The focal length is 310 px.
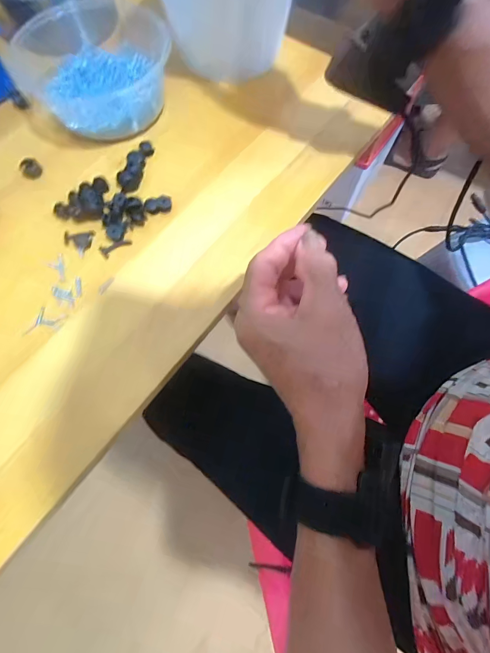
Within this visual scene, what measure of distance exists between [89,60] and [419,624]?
0.61m

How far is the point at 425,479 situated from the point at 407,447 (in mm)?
34

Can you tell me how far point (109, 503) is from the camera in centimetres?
80.6

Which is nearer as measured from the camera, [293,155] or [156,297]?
[156,297]

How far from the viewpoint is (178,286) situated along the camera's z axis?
0.26 meters

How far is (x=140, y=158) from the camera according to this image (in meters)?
0.30

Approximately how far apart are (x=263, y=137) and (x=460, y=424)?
33.0cm

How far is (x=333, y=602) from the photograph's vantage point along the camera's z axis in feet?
0.52

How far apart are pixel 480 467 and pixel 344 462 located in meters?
0.15

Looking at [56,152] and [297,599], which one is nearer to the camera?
[297,599]

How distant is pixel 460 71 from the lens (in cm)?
20.9

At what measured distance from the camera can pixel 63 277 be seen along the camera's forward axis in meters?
0.26

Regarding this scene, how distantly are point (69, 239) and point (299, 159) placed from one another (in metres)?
0.23

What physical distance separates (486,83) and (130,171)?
0.925 feet

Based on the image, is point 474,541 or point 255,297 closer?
point 255,297

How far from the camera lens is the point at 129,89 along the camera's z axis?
30.8cm

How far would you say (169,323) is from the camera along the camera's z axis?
251 mm

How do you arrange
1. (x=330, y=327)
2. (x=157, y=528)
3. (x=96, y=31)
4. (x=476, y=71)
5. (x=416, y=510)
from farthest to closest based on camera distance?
(x=157, y=528)
(x=96, y=31)
(x=416, y=510)
(x=476, y=71)
(x=330, y=327)

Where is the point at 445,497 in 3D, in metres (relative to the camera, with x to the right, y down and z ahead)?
(0.156, 0.133, 0.239)

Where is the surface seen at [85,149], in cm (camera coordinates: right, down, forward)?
(-16.2, -17.9, 30.9)

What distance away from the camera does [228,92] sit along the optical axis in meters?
0.34

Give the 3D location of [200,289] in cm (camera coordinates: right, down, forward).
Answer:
(-3.7, -3.1, 25.9)

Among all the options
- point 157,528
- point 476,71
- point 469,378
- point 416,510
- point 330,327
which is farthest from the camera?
point 157,528
